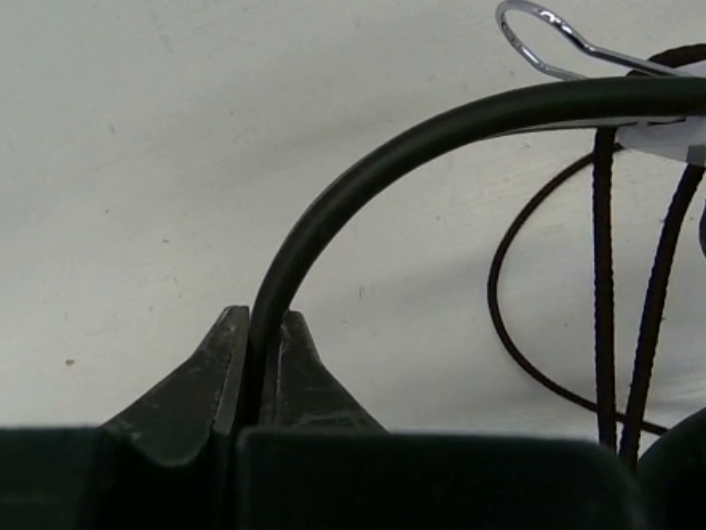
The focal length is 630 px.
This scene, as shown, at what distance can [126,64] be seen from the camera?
1.260 ft

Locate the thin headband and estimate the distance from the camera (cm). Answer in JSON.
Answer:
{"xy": [396, 160], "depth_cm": 12.1}

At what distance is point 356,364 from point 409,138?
0.243 m

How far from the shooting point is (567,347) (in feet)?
1.073

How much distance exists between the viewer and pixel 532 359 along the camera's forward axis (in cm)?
33.1

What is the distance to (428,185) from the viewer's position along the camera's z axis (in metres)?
0.342

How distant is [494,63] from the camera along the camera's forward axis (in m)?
0.334

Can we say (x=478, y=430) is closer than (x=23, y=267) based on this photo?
Yes

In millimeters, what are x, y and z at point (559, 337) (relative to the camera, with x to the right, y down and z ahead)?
(103, 36, 328)

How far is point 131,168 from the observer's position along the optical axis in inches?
15.09

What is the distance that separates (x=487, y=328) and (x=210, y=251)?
0.541 ft

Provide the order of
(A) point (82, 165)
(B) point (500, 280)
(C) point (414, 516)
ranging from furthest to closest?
(A) point (82, 165), (B) point (500, 280), (C) point (414, 516)

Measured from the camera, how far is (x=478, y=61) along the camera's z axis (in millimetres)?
336

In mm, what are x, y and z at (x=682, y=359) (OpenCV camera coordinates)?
(157, 45, 315)

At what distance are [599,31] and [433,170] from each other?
10.5 centimetres

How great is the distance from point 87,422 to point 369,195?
0.342 metres

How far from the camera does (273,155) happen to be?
362 millimetres

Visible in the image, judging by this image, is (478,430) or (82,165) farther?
(82,165)
